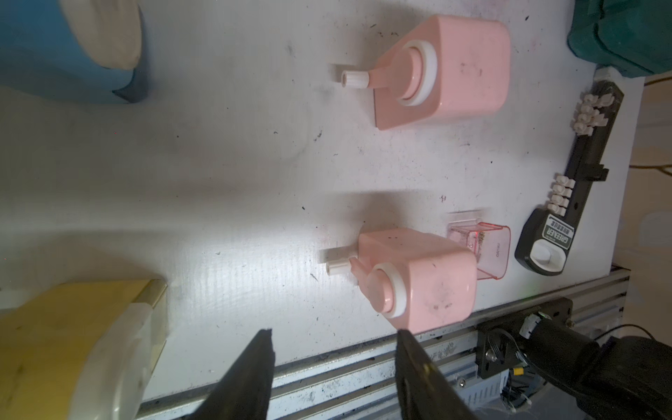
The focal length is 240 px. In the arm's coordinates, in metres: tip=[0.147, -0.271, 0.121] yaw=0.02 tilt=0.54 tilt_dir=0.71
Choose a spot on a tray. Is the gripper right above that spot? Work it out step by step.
Tray: at (483, 250)
Going straight down, the gripper lands at: (279, 257)
Gap right in the picture ≈ 0.224 m
Gap up in the picture ≈ -0.017 m (measured parallel to the ground, though from here the point appears above the landing spot)
Picture right, in the arm's axes = (cos(yaw), sin(yaw)) = (cos(0.02), sin(0.02)) = (1.000, 0.020)
Picture up, in the arm's axes = (-sin(yaw), cos(yaw)) = (-0.020, 1.000)
Move = gap right × picture right + gap up × picture up = 0.224 × (1.000, 0.020) + (-0.017) × (-0.020, 1.000) = (0.224, -0.013) m
Target = tip + move = (0.147, -0.271) + (0.224, -0.013) = (0.371, -0.284) m
Length of the move = √(0.224² + (-0.013)²) = 0.224 m
Lined up (within 0.02 m)? 0.224 ≥ 0.02, so no
